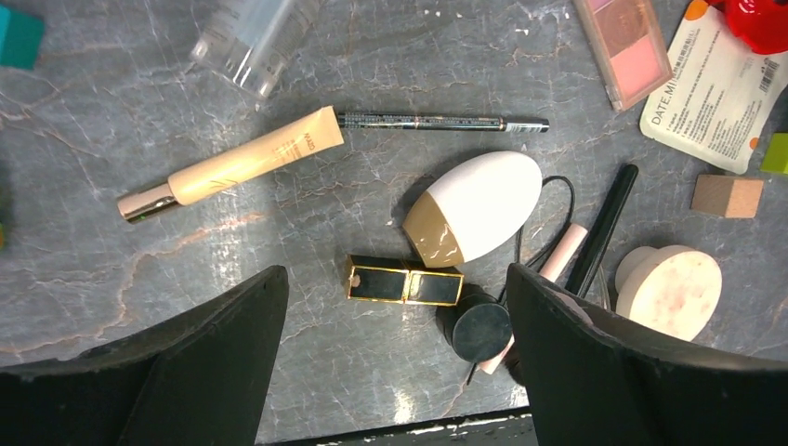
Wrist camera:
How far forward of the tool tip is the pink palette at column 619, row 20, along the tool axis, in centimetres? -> about 19.1 centimetres
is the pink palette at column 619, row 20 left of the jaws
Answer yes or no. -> no
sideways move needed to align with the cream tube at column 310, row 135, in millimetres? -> left: 48 millimetres
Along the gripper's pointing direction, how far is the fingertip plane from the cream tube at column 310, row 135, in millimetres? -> about 103 millimetres
